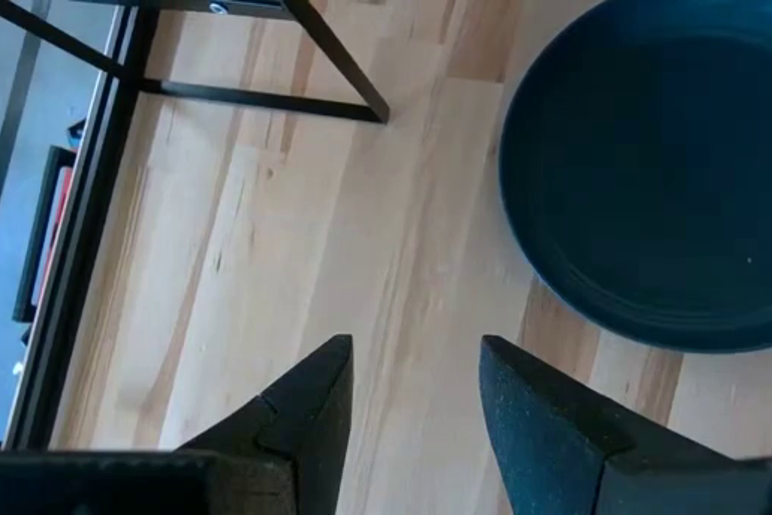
To be level with the black plate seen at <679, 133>, the gripper must still advance 0.18 meters.
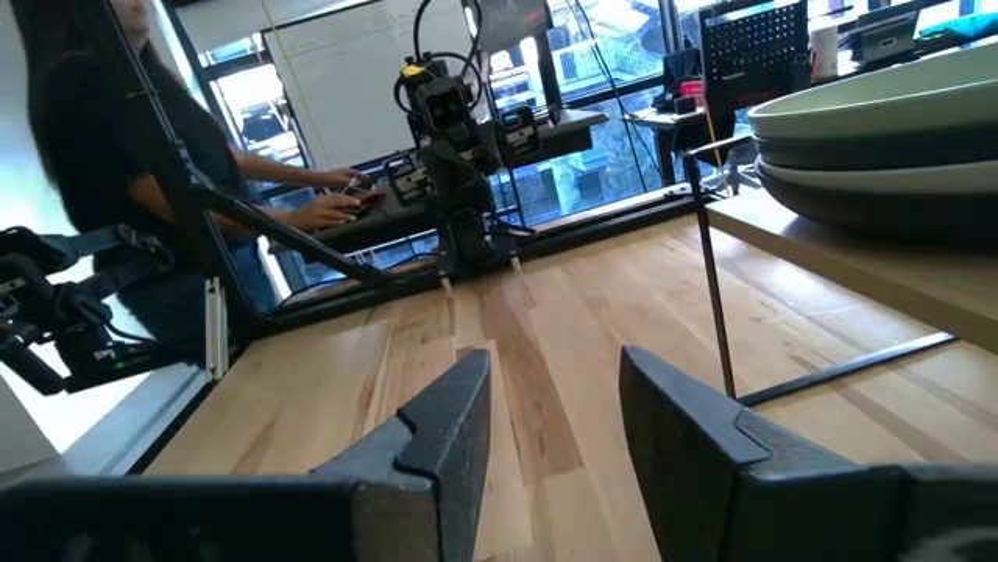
To be level with the white plate seen at <930, 94>, the gripper must still advance 0.07 meters.
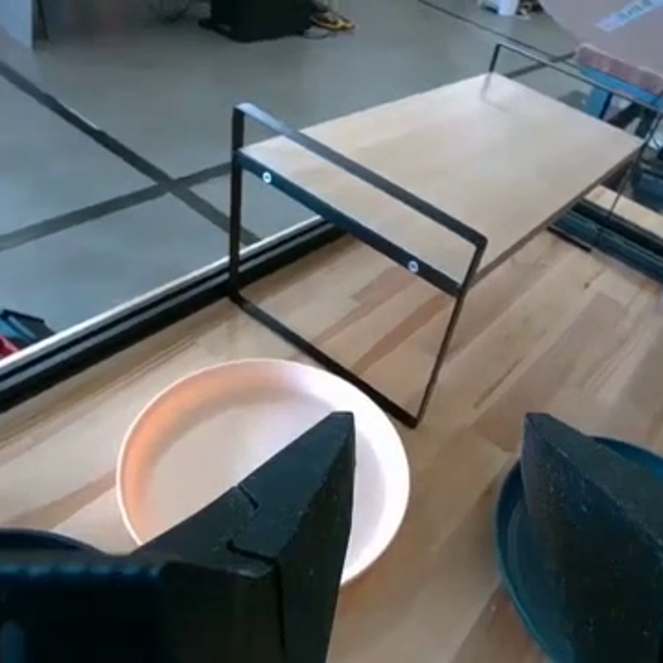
To be level with the pale plate seen at <223, 420>, the gripper must still advance 0.29 meters.
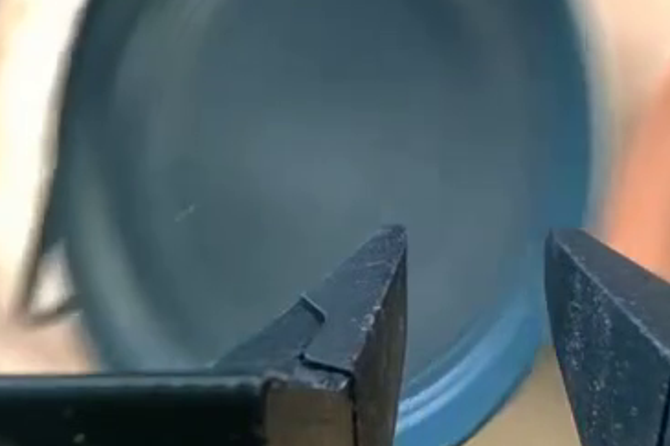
To be level with the round matte black plate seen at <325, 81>, the gripper must still advance 0.11 meters.
